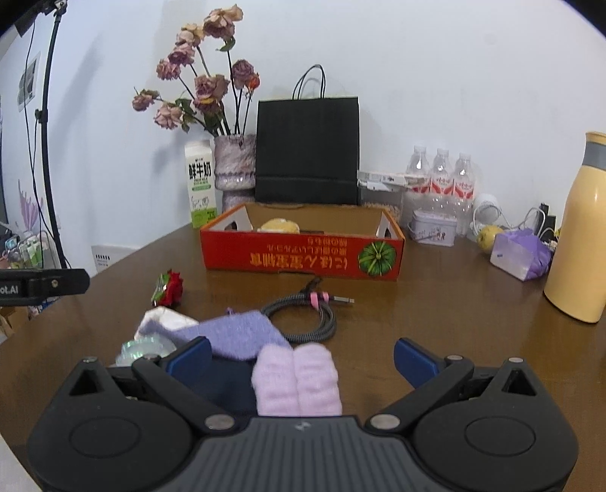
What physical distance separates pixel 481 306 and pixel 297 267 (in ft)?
0.970

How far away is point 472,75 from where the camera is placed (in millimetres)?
514

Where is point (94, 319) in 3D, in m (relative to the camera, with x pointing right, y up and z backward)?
(-0.302, -0.068, -0.319)

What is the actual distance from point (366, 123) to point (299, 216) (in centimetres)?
31.9

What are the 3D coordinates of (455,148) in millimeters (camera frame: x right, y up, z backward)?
(405, 333, -620)

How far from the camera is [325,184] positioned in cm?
64.3

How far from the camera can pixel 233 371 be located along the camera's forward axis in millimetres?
229

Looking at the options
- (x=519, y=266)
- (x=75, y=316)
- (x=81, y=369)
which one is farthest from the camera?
(x=519, y=266)

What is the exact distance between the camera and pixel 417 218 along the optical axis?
60.0 cm

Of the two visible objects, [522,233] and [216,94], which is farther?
[216,94]

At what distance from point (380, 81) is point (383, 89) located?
0.084 ft

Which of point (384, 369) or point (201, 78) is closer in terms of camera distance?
point (384, 369)

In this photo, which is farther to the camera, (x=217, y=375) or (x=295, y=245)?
(x=295, y=245)

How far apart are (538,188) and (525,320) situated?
1.788 ft

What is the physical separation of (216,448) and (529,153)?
908mm

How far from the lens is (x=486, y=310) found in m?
0.350

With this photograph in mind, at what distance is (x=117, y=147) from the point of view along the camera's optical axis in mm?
859

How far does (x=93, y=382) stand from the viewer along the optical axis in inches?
2.59

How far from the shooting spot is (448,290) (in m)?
0.407

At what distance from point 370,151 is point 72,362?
0.773 m

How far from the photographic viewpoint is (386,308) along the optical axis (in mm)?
366

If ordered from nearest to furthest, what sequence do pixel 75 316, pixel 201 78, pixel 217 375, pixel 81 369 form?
pixel 81 369
pixel 217 375
pixel 75 316
pixel 201 78

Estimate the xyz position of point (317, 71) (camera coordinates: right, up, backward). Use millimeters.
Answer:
(37, 548, -625)
